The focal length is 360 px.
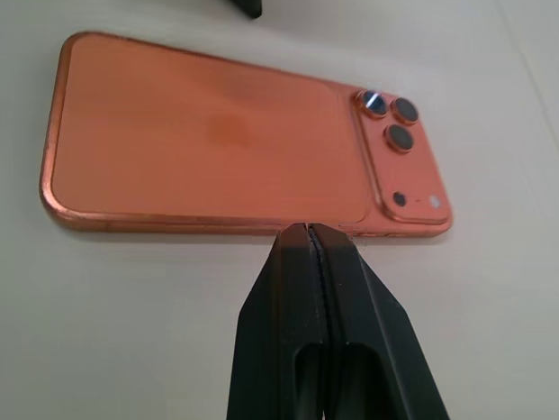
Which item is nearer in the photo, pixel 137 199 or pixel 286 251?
pixel 286 251

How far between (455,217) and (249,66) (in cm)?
12.6

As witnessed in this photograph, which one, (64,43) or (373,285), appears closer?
(373,285)

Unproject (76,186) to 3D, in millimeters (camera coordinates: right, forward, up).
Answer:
(-63, 109, 7)

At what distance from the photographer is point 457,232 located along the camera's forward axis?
7.00 inches

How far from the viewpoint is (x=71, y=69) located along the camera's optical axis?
0.123 metres

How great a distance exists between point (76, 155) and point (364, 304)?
0.100m

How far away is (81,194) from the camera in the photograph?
108mm

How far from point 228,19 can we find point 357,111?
0.259 feet

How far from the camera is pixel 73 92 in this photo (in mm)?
120

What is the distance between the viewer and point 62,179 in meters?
0.108

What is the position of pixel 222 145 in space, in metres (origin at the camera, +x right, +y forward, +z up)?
(-0.021, 0.135, 0.024)

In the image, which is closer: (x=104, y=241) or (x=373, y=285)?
(x=373, y=285)

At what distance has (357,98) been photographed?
17.6 centimetres

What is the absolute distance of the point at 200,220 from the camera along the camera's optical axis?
0.395 ft

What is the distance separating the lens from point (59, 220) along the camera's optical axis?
0.349 feet

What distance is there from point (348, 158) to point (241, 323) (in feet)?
0.359

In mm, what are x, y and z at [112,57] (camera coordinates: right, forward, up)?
(-63, 131, 57)

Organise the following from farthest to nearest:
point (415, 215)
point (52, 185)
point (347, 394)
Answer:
1. point (415, 215)
2. point (52, 185)
3. point (347, 394)

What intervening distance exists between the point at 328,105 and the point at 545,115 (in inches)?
8.23

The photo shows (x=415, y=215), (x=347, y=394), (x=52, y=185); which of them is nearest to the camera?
(x=347, y=394)

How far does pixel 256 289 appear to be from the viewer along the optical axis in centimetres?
6.8

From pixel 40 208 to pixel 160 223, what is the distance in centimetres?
3.7
